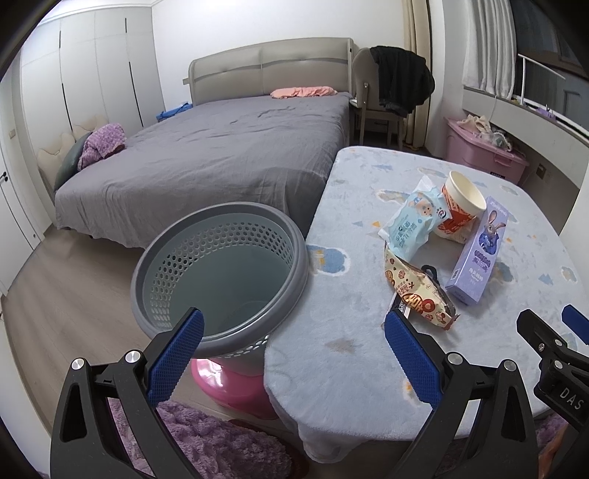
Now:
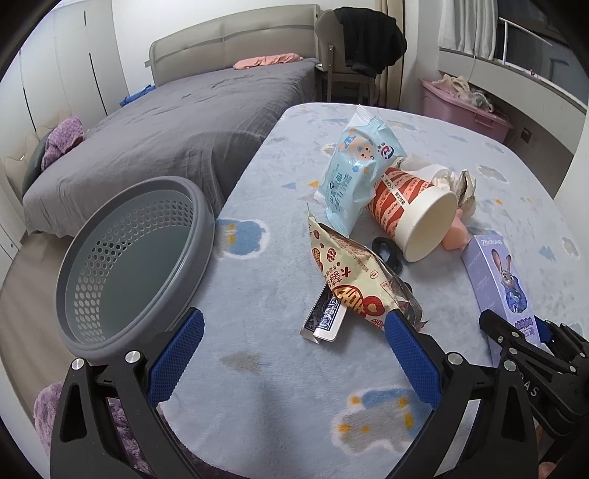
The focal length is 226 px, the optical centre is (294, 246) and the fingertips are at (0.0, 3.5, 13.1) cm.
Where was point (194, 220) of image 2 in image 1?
[295, 245]
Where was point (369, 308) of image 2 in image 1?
[425, 306]
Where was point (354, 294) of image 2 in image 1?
[416, 298]
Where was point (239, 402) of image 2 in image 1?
[340, 372]
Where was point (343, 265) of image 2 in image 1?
[409, 281]
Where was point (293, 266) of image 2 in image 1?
[370, 282]
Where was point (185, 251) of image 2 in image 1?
[294, 268]
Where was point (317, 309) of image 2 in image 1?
[392, 308]
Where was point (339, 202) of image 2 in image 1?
[404, 241]
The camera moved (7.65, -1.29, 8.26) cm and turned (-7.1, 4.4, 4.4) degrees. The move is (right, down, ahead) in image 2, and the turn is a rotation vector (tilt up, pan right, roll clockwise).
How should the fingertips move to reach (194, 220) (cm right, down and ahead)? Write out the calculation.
In image 1: (295, 245)
Lens distortion: too large to triangulate
Depth by eye: about 20.5 cm
Right of the camera: about -9.8 cm
Down from the camera: about -2.6 cm
From the fingertips = (right, down, depth) - fingertips = (-9.8, -2.6, 20.5) - (0.0, 3.5, 13.1) = (-9.8, -6.1, 7.4) cm
Between the fingers? no
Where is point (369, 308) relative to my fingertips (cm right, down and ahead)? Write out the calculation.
In image 1: (425, 306)
Lens distortion: too large to triangulate
Depth by eye: about 13.6 cm
Right of the camera: about 4.8 cm
Down from the camera: about 3.9 cm
From the fingertips = (right, down, depth) - fingertips = (4.8, 3.9, 13.6) - (0.0, 3.5, 13.1) = (4.8, 0.4, 0.5) cm
Between the fingers? maybe
